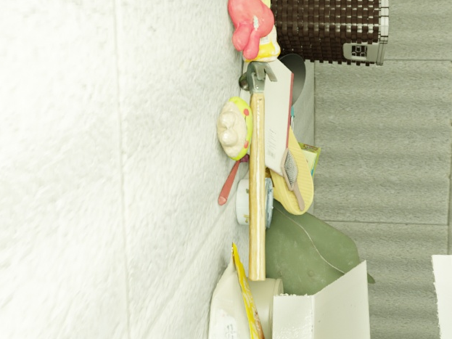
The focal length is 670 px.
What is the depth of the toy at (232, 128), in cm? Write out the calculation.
Edges: (237, 96), (232, 159)
Actual span across the view ≈ 9.0 cm
Span in pixels = √((237 − 232)² + (159 − 96)²) = 63 px
Distance from the camera = focal length × actual span ÷ span in pixels = 670 × 9.0 ÷ 63 = 95.7 cm
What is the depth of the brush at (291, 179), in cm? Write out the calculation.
Edges: (292, 145), (301, 214)
Actual span across the view ≈ 12.4 cm
Span in pixels = √((301 − 292)² + (214 − 145)²) = 70 px
Distance from the camera = focal length × actual span ÷ span in pixels = 670 × 12.4 ÷ 70 = 118.7 cm
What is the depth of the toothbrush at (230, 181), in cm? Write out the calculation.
Edges: (246, 154), (219, 204)
Actual span across the view ≈ 8.8 cm
Span in pixels = √((246 − 219)² + (204 − 154)²) = 57 px
Distance from the camera = focal length × actual span ÷ span in pixels = 670 × 8.8 ÷ 57 = 103.4 cm
